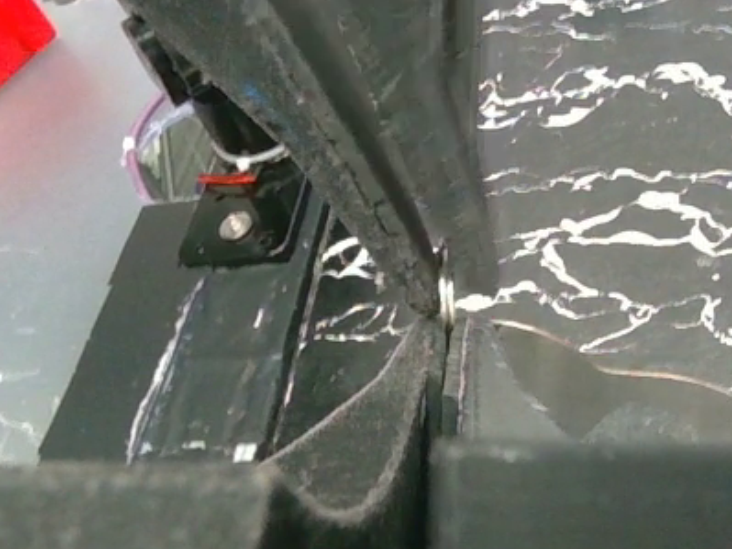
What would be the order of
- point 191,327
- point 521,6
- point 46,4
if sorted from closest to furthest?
1. point 191,327
2. point 521,6
3. point 46,4

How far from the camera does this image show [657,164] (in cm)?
41.6

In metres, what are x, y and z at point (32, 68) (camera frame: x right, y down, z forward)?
(-0.273, -0.172, 0.703)

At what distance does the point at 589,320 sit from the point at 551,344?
2.2cm

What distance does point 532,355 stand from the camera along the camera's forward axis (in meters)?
0.37

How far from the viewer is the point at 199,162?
54.8 cm

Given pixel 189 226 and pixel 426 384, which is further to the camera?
pixel 189 226

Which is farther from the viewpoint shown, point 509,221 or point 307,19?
point 509,221

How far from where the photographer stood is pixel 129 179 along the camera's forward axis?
0.56 metres

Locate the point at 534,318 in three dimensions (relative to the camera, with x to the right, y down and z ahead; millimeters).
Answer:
(83, 21, 381)

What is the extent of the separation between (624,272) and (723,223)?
0.06 meters

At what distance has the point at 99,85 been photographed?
2.135 feet

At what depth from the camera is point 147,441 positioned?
16.29 inches

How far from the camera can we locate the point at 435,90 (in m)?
0.11

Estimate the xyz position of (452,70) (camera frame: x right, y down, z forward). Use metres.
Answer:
(0.013, -0.030, 0.117)

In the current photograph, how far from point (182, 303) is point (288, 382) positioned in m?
0.09

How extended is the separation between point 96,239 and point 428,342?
0.44 metres

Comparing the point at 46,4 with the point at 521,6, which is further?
the point at 46,4

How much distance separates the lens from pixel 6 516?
0.116 feet

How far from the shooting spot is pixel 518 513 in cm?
3.2

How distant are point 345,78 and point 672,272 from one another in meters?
0.30

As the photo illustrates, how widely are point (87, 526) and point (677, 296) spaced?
36.3 cm

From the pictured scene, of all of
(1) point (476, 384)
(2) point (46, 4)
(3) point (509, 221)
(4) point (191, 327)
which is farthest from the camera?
(2) point (46, 4)
